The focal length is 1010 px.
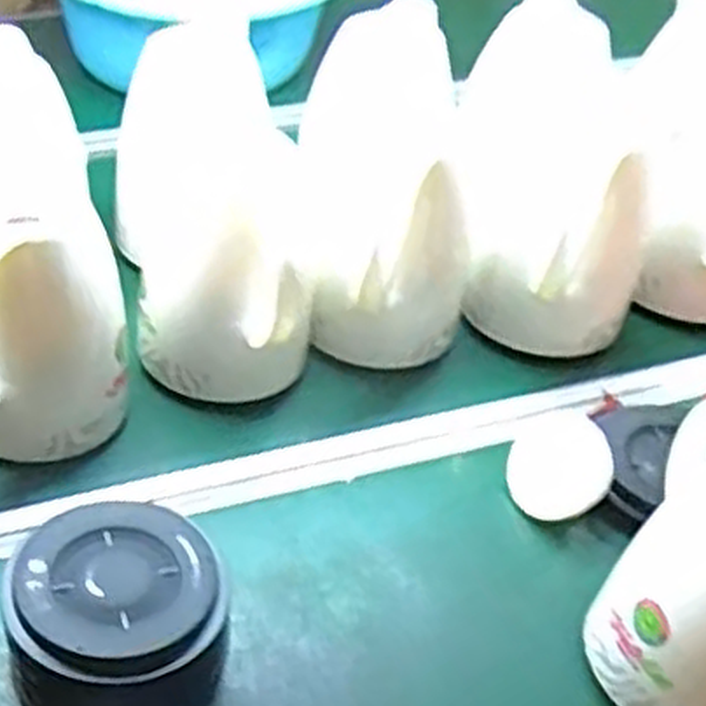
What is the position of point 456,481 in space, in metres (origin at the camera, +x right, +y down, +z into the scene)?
(0.085, 0.108, 0.859)

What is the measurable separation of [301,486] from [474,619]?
0.18m

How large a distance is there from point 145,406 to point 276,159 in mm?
342

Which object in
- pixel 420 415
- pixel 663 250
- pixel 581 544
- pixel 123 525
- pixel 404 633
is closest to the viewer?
pixel 123 525

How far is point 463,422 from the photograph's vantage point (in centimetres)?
91.4

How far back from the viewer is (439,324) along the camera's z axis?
95.1 cm

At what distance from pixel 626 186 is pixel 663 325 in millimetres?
198

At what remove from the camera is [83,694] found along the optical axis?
0.62 meters

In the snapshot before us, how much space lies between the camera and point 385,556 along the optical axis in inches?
31.08

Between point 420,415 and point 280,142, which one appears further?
point 280,142

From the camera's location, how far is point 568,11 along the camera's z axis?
3.747 ft

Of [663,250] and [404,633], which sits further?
[663,250]

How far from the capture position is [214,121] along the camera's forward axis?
1019 mm

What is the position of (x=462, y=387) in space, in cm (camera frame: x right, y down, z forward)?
(9.8, 3.4, 96.3)

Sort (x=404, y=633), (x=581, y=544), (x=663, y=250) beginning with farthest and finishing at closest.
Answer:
(x=663, y=250) > (x=581, y=544) > (x=404, y=633)

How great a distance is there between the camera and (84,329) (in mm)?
741

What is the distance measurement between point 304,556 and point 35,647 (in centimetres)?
25.0

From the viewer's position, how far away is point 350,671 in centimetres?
69.9

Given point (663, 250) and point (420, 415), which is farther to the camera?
point (663, 250)

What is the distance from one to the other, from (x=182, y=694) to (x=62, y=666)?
92 millimetres

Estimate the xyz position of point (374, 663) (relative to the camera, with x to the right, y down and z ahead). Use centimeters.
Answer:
(1.7, 22.2, 71.2)

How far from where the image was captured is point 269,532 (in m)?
0.79
